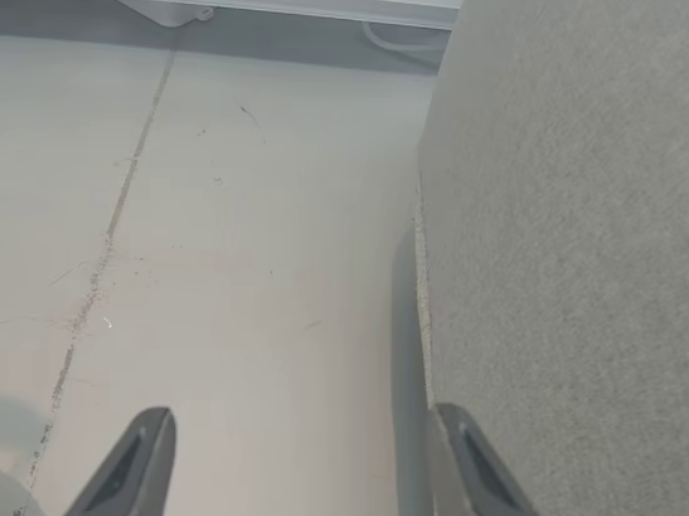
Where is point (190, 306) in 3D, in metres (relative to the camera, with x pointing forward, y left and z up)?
(0.470, 0.118, -0.037)

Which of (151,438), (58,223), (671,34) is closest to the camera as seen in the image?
(151,438)

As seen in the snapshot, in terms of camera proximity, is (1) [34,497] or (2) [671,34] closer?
(2) [671,34]

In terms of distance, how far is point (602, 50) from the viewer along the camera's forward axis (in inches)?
7.84

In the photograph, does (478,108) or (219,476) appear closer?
(478,108)

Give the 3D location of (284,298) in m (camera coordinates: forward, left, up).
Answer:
(0.487, 0.047, -0.032)

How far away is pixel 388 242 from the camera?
0.543 m

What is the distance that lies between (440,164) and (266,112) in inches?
13.08

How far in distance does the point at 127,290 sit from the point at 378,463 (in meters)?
0.232

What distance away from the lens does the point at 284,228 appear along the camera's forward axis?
0.538m

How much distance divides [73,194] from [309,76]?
28.3 centimetres

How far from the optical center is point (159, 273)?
1.599ft

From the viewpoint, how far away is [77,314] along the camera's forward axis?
450mm

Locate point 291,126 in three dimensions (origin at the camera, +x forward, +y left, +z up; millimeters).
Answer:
(632, 52, 125)

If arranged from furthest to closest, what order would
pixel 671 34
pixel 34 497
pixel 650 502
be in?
pixel 34 497 → pixel 671 34 → pixel 650 502

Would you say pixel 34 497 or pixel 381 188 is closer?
pixel 34 497

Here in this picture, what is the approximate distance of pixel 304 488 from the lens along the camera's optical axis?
38.5 centimetres

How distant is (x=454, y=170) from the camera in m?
0.314

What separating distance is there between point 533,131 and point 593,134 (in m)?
0.038

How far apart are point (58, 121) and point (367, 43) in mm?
348

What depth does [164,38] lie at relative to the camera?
706 millimetres

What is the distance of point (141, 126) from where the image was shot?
60.2 cm

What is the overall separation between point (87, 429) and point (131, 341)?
75 millimetres
